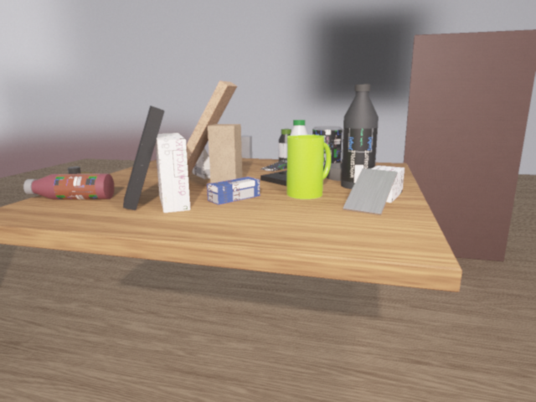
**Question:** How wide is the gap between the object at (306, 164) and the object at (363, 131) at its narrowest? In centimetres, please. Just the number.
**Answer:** 3

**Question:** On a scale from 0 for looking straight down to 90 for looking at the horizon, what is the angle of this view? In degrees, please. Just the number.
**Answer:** 74

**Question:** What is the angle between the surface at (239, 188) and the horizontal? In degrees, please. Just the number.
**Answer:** 90

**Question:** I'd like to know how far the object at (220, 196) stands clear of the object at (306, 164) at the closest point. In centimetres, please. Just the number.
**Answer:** 5

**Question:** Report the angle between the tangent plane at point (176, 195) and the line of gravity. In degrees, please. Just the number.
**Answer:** 0

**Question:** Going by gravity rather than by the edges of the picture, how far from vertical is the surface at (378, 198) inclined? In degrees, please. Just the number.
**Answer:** 61

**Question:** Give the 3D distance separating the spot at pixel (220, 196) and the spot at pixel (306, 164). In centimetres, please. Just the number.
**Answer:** 17

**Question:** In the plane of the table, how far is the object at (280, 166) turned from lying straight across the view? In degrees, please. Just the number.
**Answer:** 45

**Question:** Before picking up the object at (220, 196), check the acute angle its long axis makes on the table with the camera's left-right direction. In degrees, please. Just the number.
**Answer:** 39

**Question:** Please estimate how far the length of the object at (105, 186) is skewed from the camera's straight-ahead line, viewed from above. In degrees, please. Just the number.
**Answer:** 89

